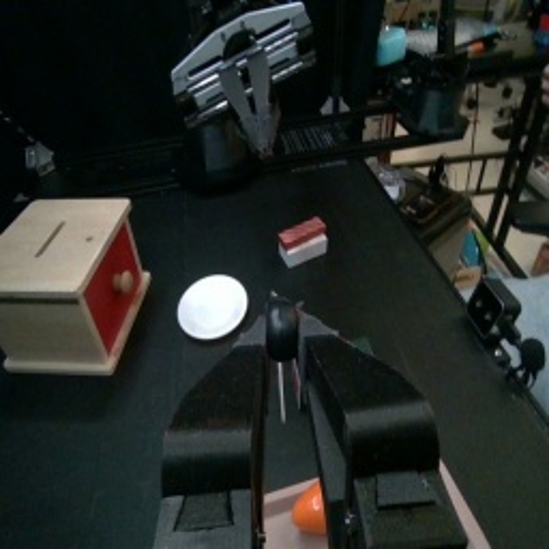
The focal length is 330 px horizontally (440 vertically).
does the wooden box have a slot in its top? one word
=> Yes
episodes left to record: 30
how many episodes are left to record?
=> There are 30 episodes left to record.
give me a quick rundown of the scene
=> A black gripper points out over a dark table, with a light wooden box with a red front on the left and a round white dish near the middle. A small red and white block sits further back, and an orange item is in a pale pink tray or container near the bottom. Another robot gripper is at the back, with a cluttered room off to the right.
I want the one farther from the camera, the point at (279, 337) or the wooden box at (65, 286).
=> The wooden box.
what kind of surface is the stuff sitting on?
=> It's all on a dark, nearly black tabletop.
